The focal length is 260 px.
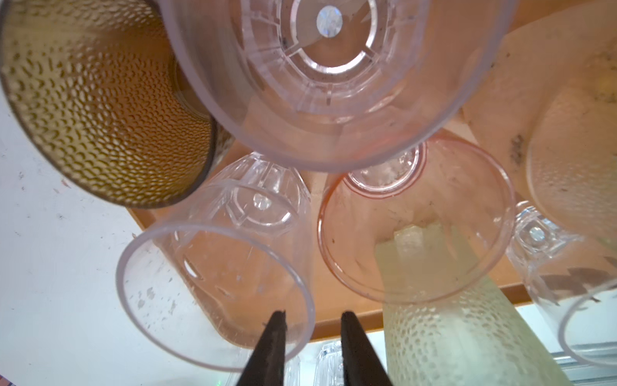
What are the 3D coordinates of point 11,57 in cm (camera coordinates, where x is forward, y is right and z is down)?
(8.2, -9.4, -4.0)

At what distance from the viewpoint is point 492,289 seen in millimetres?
138

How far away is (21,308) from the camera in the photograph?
286 millimetres

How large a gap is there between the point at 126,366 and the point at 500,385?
388 millimetres

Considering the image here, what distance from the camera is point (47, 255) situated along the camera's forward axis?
0.244 m

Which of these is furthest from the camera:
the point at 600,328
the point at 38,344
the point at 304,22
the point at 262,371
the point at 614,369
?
the point at 38,344

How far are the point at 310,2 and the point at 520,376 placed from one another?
178mm

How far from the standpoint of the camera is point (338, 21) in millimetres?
135

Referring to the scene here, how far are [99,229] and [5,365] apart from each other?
0.298 meters

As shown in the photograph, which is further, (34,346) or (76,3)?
(34,346)

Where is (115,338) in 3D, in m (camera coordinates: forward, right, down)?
(0.297, -0.214, 0.150)

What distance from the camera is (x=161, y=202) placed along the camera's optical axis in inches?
4.04

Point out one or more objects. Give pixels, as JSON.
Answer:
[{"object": "pink glass", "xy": [413, 226]}, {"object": "clear faceted glass", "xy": [216, 295]}]

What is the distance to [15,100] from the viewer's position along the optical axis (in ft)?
0.283

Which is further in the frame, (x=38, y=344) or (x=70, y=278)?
(x=38, y=344)

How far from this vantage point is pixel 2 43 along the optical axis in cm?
7.9

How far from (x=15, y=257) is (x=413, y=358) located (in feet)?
1.139

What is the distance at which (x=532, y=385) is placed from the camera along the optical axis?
0.312ft
